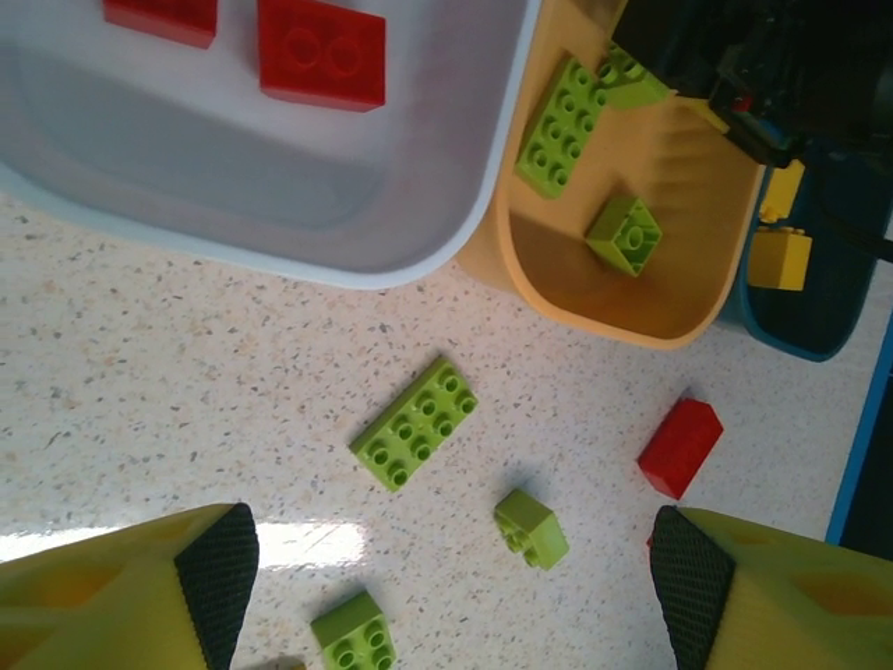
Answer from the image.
Measuring distance in pixels from the image's bottom edge, which of the small green brick at pixel x=352, y=634 or the red lego at pixel x=321, y=49 is closer? The small green brick.
Trimming the picture strip by strip from its bottom, does the red lego at pixel x=321, y=49 survive longer than the small green brick at pixel x=352, y=634? Yes.
